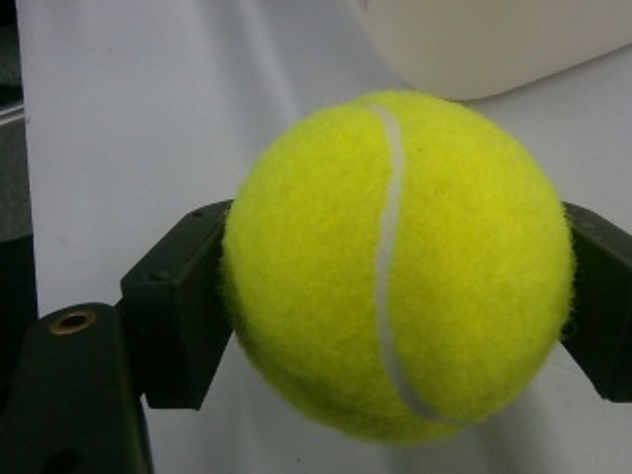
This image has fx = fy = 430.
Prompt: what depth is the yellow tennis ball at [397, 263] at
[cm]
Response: 6.5 centimetres, roughly.

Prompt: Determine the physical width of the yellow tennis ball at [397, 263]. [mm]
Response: Around 62 millimetres, I'd say.

